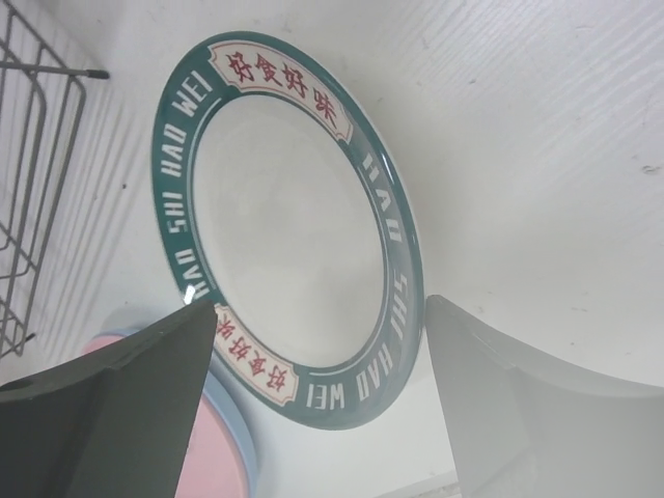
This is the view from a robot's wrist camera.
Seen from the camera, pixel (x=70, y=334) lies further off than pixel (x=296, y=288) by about 0.18 metres.
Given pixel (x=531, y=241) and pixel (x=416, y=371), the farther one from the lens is pixel (x=416, y=371).
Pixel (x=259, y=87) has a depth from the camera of 0.19 metres.
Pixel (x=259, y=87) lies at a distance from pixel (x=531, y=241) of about 0.14 metres.
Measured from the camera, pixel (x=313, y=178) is 0.21 metres away.
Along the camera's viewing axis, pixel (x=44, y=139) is 0.32 metres out.
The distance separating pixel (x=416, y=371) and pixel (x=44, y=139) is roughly 0.33 metres.
